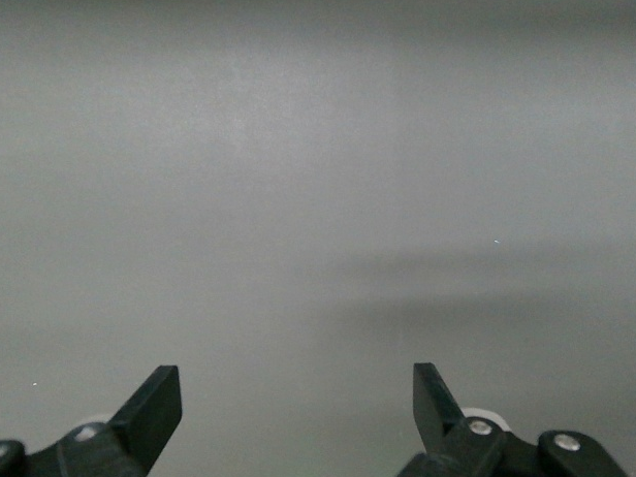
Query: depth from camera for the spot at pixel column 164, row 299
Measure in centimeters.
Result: Somewhere near 58.7 centimeters.
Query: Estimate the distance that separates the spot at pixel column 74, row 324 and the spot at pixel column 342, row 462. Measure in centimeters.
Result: Roughly 45.9 centimeters.
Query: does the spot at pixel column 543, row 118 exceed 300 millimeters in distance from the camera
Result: Yes
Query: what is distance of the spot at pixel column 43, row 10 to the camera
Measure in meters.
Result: It's about 0.524 meters away.
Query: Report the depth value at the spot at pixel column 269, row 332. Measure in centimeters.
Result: Approximately 58.9 centimeters.
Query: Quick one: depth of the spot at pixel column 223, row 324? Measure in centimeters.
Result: The camera is 59.0 centimeters from the spot at pixel column 223, row 324.
